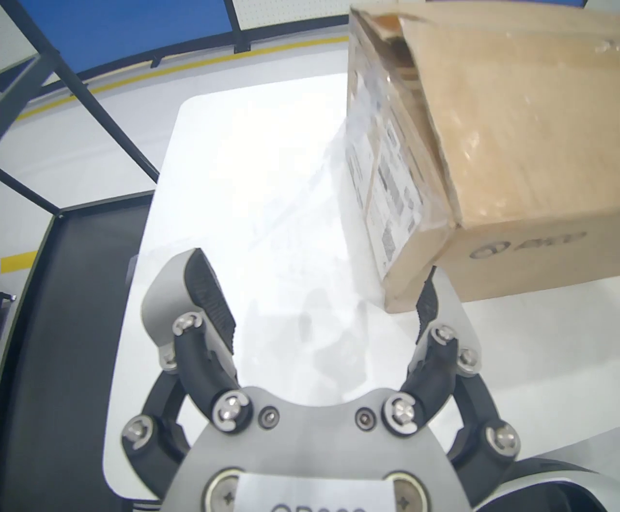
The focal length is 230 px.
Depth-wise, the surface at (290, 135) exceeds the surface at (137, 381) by 14cm.
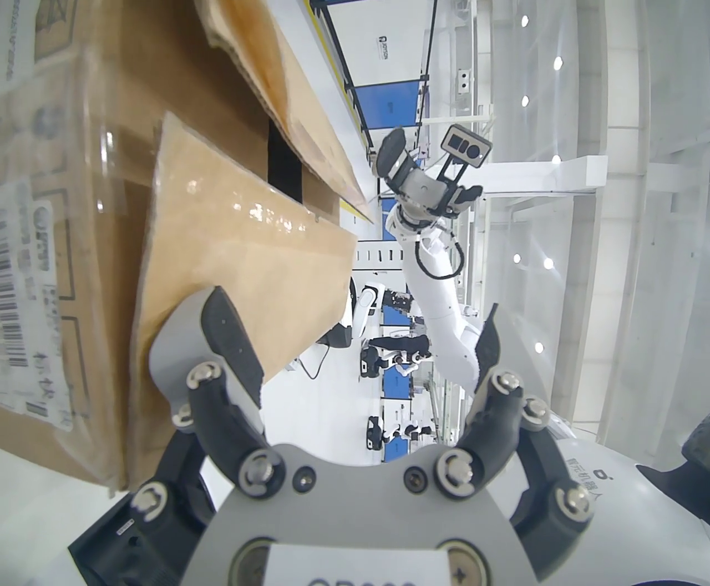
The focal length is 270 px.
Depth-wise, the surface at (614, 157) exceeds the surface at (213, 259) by 377cm.
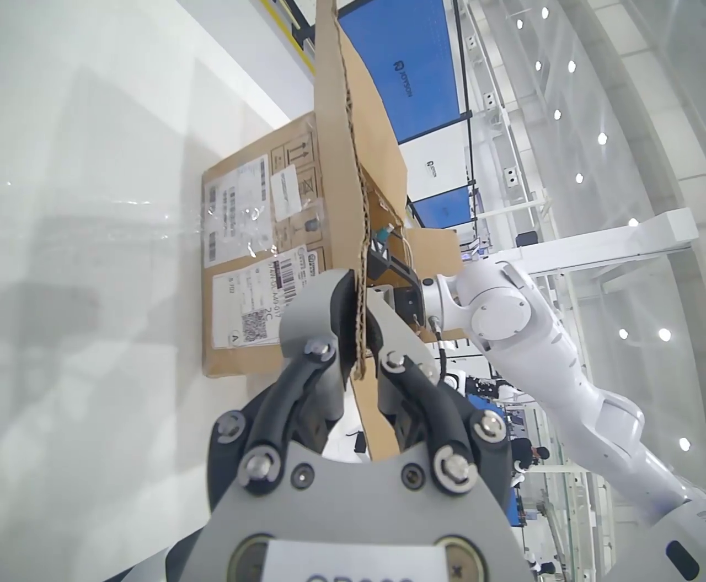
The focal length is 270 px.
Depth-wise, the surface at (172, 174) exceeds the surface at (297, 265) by 5cm.
